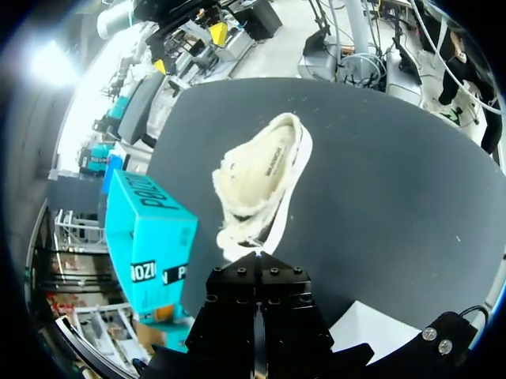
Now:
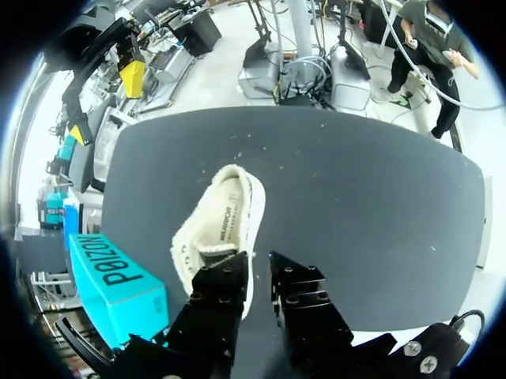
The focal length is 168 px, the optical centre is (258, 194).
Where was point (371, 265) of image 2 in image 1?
[396, 232]
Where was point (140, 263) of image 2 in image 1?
[178, 200]
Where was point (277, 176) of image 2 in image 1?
[324, 132]
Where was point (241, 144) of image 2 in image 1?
[296, 106]
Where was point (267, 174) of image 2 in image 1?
[316, 130]
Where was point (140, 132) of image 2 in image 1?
[202, 91]
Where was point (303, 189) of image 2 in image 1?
[345, 146]
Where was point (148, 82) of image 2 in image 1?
[207, 58]
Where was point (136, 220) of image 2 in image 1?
[186, 162]
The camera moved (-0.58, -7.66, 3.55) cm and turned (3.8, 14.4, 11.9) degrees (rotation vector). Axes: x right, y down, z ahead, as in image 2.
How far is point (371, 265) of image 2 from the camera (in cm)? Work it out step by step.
Match in image 1: (396, 232)
Lens distortion: too large to triangulate
Estimated depth ≈ 19.4 cm
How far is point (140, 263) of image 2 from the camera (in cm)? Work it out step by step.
Match in image 1: (178, 200)
Lens distortion: too large to triangulate
Estimated depth ≈ 31.9 cm
